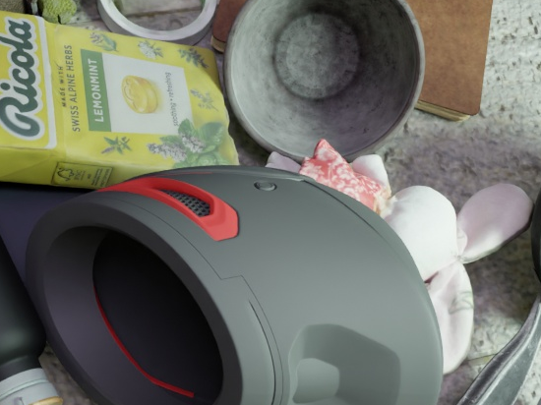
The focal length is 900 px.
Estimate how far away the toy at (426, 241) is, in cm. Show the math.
Edge pixels: (321, 140), (466, 356)
True size ~ 18.7 cm
Size in the image = sqrt((466 - 321)**2 + (356 - 140)**2) = 260 px
Depth = focal length * true size / size in the image = 900 * 18.7 / 260 = 64.7 cm
